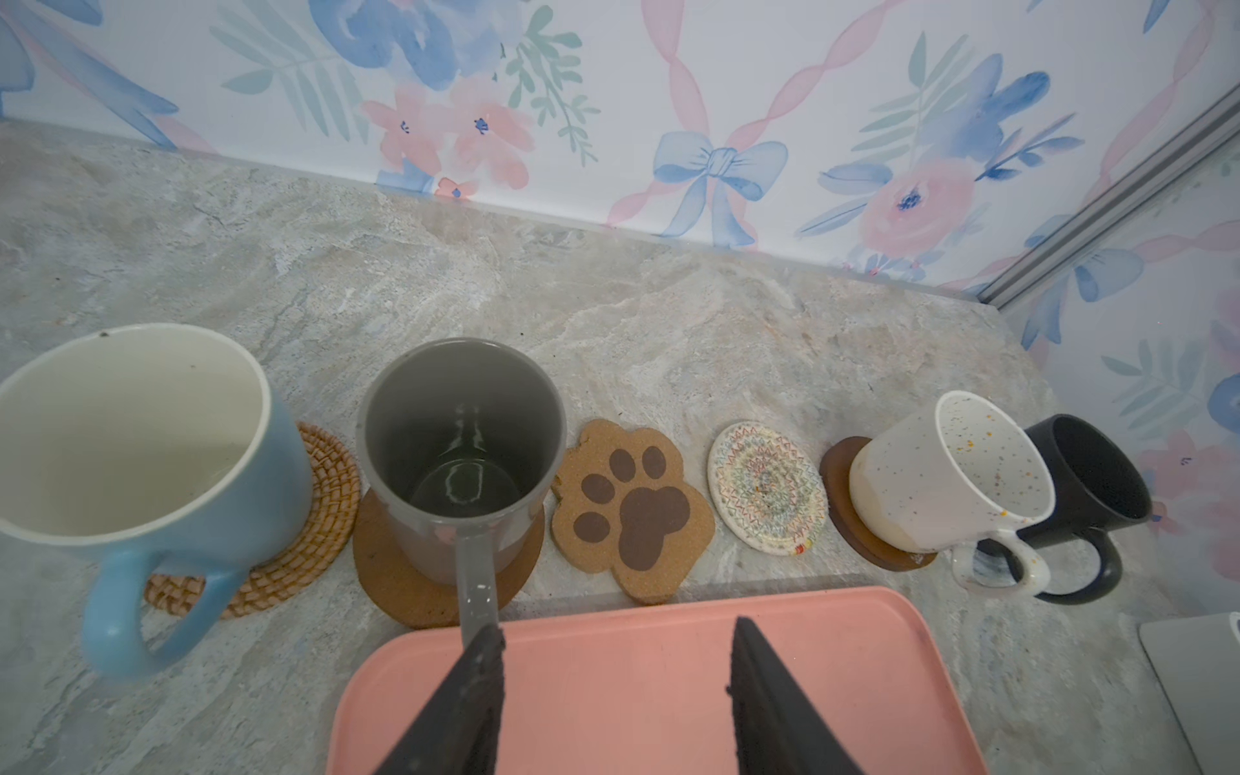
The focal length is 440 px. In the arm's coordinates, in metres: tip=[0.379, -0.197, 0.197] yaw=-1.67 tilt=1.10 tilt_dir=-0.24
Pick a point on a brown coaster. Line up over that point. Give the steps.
Brown coaster: pixel (842, 482)
Where the gripper would land: (517, 696)
Offset right in the picture ≈ 0.252 m
Offset up in the picture ≈ 0.142 m
Picture right, in the arm's axes = (cos(yaw), sin(yaw)) = (cos(-1.67), sin(-1.67)) = (-0.099, -0.995)
Picture up, in the arm's axes = (-sin(yaw), cos(yaw)) = (0.995, -0.099)
Move = offset right × picture right + offset up × picture up = 0.252 × (-0.099, -0.995) + 0.142 × (0.995, -0.099) = (0.116, -0.265) m
New position = tip + move = (0.379, -0.197) + (0.116, -0.265) = (0.495, -0.462) m
Length of the move = √(0.116² + (-0.265)²) = 0.289 m
Lined up to begin with (within 0.02 m)? 0.289 ≥ 0.02, so no
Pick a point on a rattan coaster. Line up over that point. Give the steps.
Rattan coaster: pixel (321, 510)
Where the gripper would land: (517, 696)
Offset right in the picture ≈ -0.123 m
Offset up in the picture ≈ 0.085 m
Picture right, in the arm's axes = (cos(yaw), sin(yaw)) = (cos(-1.67), sin(-1.67)) = (-0.099, -0.995)
Picture up, in the arm's axes = (-sin(yaw), cos(yaw)) = (0.995, -0.099)
Move = offset right × picture right + offset up × picture up = -0.123 × (-0.099, -0.995) + 0.085 × (0.995, -0.099) = (0.097, 0.114) m
New position = tip + move = (0.379, -0.197) + (0.097, 0.114) = (0.476, -0.083) m
Length of the move = √(0.097² + 0.114²) = 0.150 m
Lined up to begin with (within 0.02 m)? 0.150 ≥ 0.02, so no
